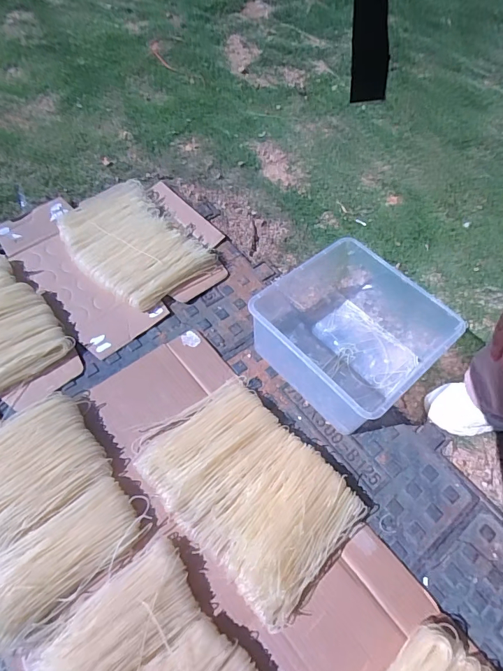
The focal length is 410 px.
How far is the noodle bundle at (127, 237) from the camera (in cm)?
95.4
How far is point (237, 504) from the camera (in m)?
0.651
